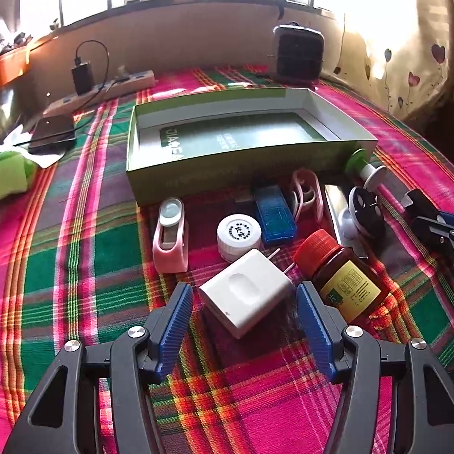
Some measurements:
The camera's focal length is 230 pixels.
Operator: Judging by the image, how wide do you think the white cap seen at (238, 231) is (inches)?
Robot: Approx. 1.1in.
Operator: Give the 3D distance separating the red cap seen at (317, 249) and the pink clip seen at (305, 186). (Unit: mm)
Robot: Approx. 69mm.
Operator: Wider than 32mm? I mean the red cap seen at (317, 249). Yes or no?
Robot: No.
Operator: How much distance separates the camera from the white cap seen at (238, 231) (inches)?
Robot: Approx. 5.5in.
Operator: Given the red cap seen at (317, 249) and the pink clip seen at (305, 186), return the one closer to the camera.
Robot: The red cap.
